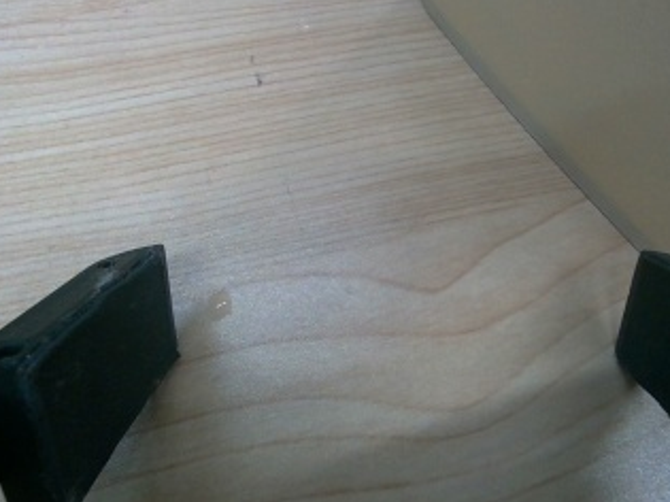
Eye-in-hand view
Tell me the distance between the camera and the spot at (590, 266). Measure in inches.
Approximately 4.3 inches
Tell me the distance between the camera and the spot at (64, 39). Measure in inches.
Approximately 5.7 inches
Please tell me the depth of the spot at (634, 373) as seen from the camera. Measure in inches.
Approximately 3.3 inches
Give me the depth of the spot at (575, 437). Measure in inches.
Approximately 3.7 inches
